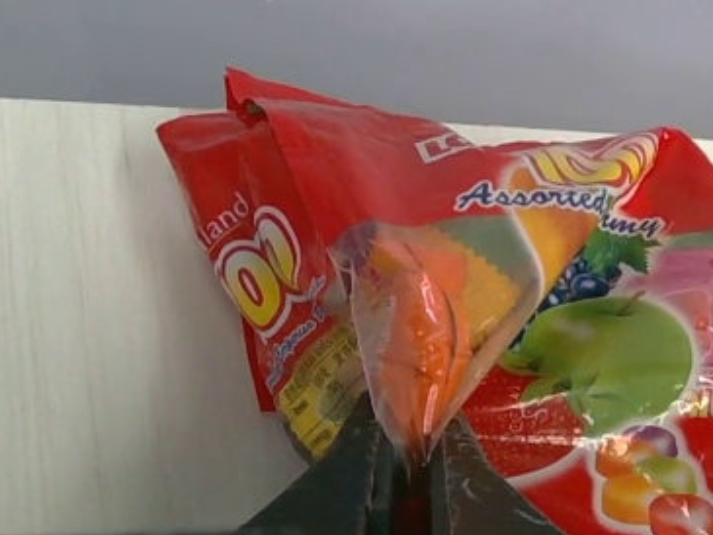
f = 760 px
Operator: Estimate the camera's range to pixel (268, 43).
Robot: 453 mm
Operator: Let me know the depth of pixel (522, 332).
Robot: 155 mm
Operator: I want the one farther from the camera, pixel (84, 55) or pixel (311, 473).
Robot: pixel (84, 55)
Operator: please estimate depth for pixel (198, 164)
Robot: 176 mm
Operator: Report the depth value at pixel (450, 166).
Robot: 155 mm
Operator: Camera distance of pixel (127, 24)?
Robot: 444 mm
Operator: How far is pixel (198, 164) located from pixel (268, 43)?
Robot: 297 mm
